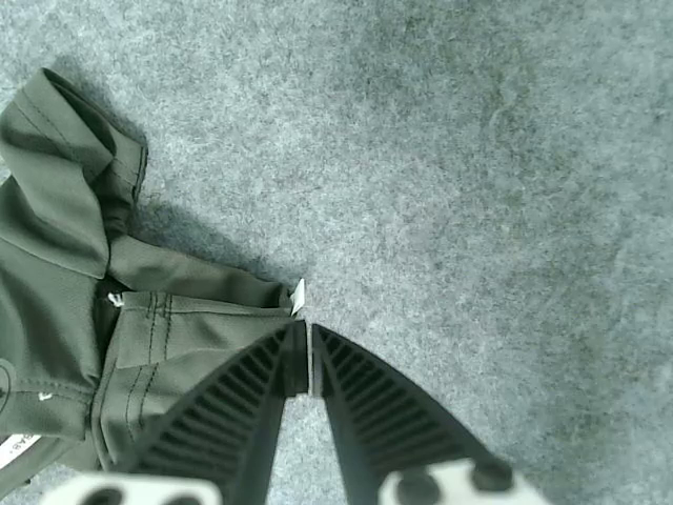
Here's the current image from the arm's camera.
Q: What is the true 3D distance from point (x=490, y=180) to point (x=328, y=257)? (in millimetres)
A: 82 mm.
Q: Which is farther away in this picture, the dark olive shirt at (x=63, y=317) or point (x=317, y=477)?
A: Point (x=317, y=477).
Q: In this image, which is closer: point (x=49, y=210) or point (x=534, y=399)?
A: Point (x=49, y=210).
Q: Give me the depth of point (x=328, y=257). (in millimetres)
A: 228 mm.
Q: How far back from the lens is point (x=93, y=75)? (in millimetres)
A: 216 mm.
